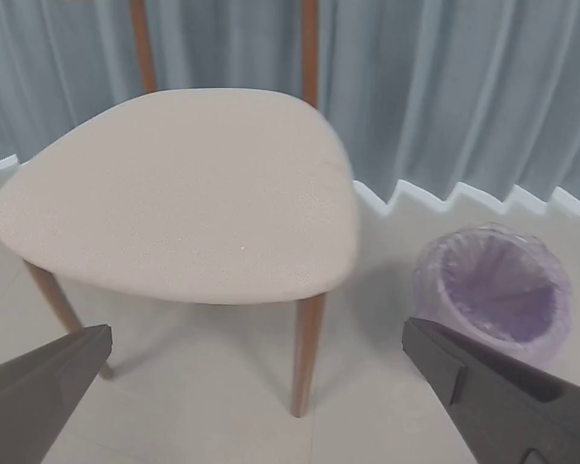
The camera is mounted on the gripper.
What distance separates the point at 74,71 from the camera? 68.9 centimetres
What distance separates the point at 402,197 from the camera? 96.7 centimetres
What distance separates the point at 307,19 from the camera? 42.5 centimetres
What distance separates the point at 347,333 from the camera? 66.6 centimetres
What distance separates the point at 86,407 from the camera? 50.4 centimetres
